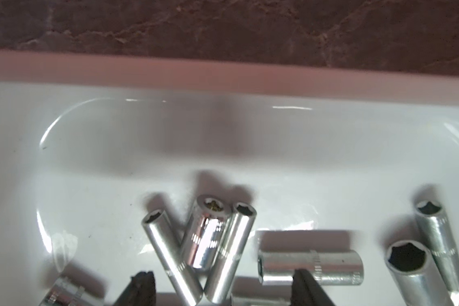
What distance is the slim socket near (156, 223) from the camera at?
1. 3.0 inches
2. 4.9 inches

2.

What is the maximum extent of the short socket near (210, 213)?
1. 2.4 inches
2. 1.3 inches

2.

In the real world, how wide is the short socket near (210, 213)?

0.6 inches.

